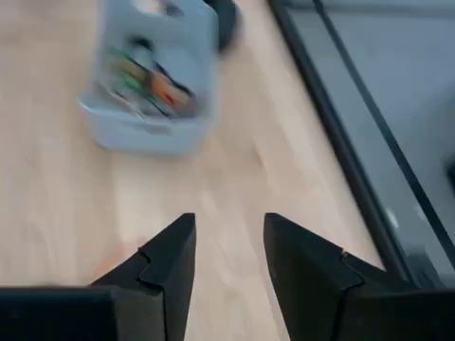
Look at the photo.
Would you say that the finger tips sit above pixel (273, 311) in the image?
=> yes
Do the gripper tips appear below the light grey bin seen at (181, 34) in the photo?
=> yes
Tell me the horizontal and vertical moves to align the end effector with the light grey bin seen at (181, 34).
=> left by 35 mm and up by 87 mm
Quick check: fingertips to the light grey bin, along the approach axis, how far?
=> about 368 mm
